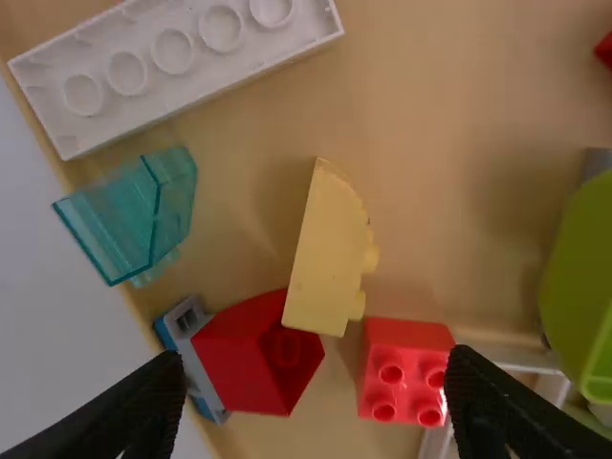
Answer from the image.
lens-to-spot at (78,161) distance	136 mm
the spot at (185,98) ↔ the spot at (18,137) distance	72 mm
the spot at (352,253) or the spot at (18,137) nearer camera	The spot at (352,253)
